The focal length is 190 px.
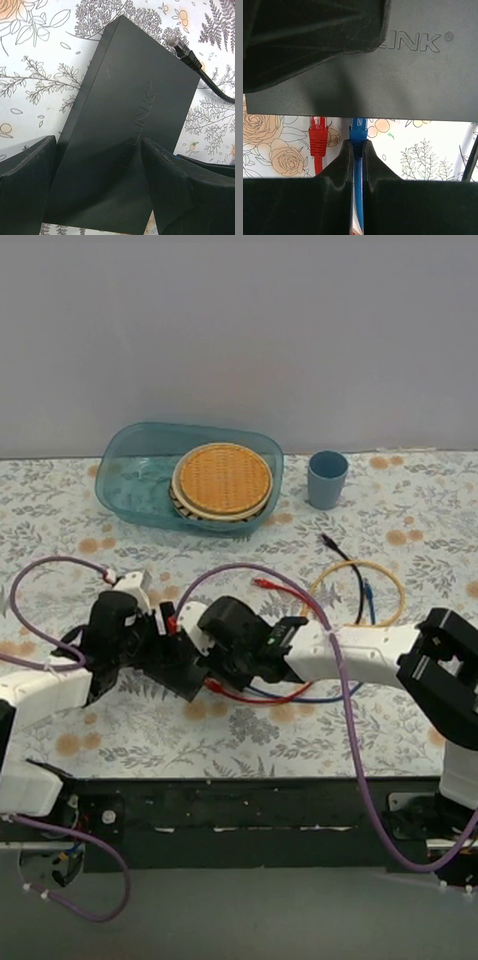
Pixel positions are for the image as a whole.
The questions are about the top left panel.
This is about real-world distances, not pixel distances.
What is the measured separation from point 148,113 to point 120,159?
44mm

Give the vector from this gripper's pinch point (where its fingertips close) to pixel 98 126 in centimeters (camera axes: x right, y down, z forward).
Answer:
(0.1, -1.3, -0.9)

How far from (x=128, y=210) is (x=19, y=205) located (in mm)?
103

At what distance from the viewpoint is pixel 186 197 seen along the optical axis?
0.245ft

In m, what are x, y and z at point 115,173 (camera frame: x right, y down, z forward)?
(-0.001, 0.044, 0.150)

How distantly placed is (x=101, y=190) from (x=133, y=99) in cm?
7.5

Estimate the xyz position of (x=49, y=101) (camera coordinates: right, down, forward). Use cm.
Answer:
(-5.2, -1.2, 14.5)

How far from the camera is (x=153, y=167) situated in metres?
0.120

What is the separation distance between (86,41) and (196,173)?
0.417 ft

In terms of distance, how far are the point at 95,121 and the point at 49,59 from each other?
0.060 meters

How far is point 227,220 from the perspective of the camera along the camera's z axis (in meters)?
0.057

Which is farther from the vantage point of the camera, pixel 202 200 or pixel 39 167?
pixel 39 167

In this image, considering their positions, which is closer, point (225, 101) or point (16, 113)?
point (16, 113)

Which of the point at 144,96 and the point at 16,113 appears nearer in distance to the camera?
the point at 16,113

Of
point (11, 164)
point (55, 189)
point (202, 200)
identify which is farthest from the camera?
point (55, 189)

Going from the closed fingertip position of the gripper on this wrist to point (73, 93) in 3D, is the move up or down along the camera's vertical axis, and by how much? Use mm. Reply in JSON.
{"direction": "up", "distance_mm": 39}

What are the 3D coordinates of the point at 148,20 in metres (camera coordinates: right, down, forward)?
(0.029, -0.092, 0.185)

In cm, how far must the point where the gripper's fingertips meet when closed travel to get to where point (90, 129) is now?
1.6

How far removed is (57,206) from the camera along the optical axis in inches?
5.14

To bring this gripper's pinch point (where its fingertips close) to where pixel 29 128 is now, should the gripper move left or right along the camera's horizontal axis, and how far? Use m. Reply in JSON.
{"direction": "left", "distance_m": 0.052}

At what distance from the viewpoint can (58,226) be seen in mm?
157

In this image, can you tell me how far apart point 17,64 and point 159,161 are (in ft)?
0.377

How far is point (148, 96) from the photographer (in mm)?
159

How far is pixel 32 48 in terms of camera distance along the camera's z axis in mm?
135

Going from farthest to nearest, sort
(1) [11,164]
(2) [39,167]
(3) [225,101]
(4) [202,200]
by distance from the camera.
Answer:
(3) [225,101], (2) [39,167], (1) [11,164], (4) [202,200]

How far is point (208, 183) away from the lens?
6.6cm

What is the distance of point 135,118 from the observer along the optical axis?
154 mm
